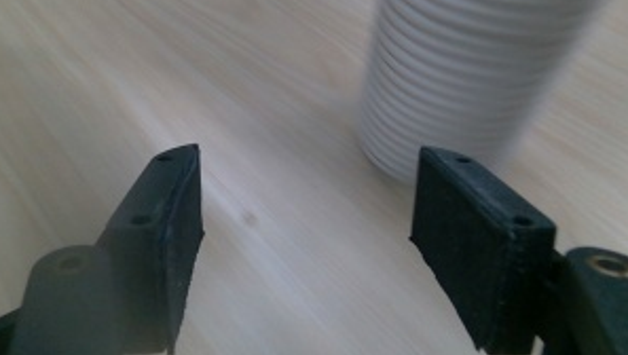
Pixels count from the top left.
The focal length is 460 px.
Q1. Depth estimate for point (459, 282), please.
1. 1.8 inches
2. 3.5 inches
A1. 2

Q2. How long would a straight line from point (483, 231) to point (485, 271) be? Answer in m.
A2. 0.007 metres.

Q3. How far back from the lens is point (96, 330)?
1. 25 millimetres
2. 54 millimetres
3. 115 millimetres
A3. 2

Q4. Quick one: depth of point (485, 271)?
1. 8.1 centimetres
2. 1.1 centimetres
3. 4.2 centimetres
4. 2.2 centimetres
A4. 1

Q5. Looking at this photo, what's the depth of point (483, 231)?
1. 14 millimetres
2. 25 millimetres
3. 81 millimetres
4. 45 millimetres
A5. 3

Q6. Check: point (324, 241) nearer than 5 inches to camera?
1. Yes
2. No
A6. 2

